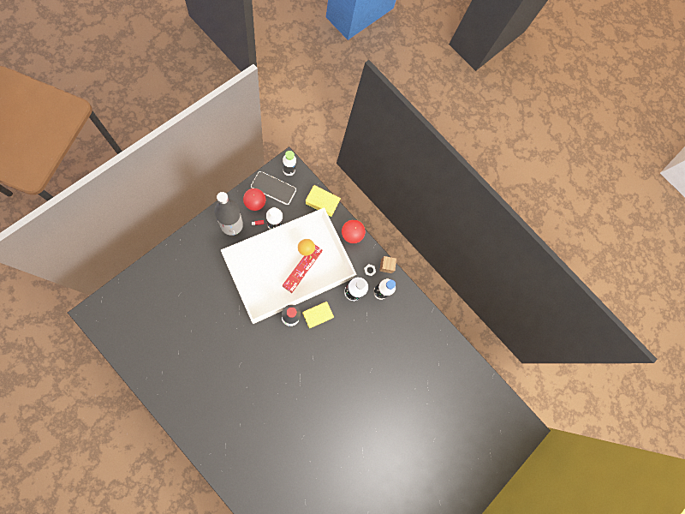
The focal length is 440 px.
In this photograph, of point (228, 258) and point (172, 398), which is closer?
point (172, 398)

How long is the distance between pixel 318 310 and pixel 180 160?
711 millimetres

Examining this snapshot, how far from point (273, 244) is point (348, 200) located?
2.823ft

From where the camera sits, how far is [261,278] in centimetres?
153.4

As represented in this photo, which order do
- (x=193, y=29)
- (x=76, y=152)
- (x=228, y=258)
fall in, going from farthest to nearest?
(x=193, y=29) > (x=76, y=152) > (x=228, y=258)

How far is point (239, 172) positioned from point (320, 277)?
2.409 feet

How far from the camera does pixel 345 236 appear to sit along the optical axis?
1.558 m

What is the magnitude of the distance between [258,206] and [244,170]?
550 millimetres

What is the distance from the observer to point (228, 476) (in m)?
1.378

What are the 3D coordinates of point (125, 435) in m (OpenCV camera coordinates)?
(-0.949, 0.781, 1.937)

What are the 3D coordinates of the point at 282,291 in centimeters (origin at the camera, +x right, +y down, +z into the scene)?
(-20.9, 12.0, 153.3)

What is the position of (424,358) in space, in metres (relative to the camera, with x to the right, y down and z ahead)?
(0.286, 0.355, 1.550)

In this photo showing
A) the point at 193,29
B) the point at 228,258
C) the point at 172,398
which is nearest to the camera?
the point at 172,398

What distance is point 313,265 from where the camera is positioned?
61.81 inches

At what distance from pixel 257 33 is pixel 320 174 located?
90.9 centimetres

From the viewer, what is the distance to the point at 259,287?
5.007 ft

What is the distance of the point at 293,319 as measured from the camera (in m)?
1.388

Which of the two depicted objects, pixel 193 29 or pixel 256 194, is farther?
pixel 193 29

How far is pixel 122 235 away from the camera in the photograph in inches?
65.84

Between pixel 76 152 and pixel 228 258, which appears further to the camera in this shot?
pixel 76 152

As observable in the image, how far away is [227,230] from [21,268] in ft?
2.084

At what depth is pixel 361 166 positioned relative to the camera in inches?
85.30

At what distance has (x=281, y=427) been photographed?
143.3cm
